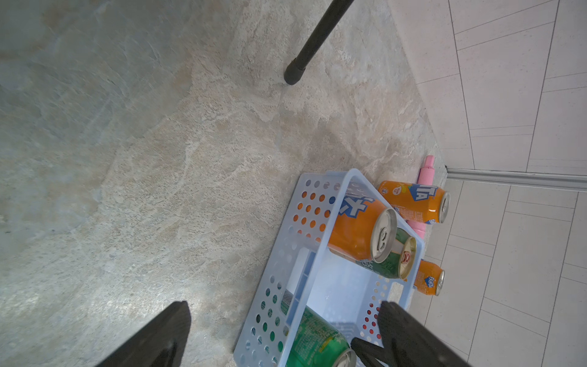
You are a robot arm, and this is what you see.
Of the orange can located at (420, 202) and the bright green can located at (321, 348), the one the claw is nearest to is the bright green can.
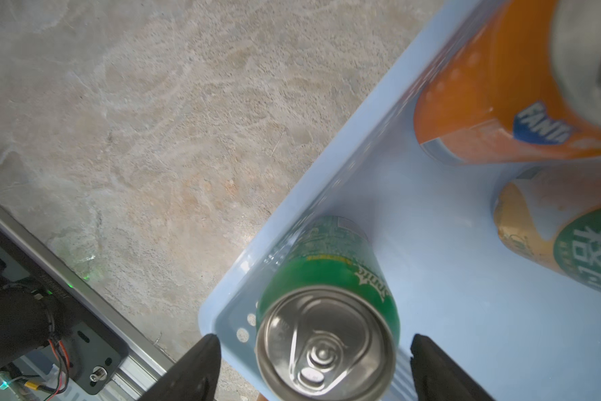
Of the orange can located at (542, 90) and the green can located at (328, 330), the one the claw is nearest to is the green can.
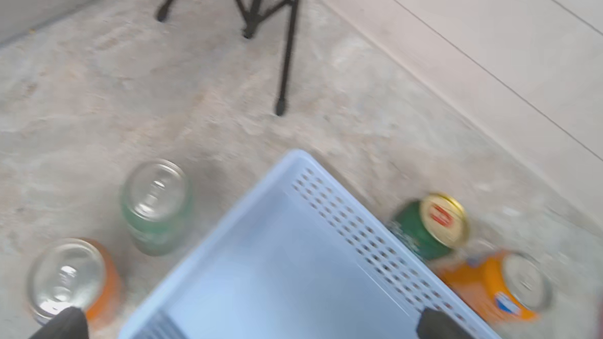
Of the green can located at (155, 196) and the orange can located at (499, 281), the one the claw is nearest to is the green can.
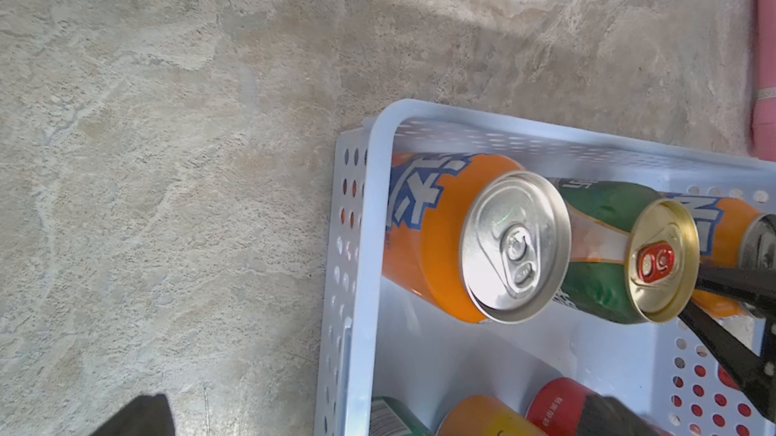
Of the bright green can located at (635, 235) and the orange can located at (476, 252), the one the claw is nearest to is the orange can.
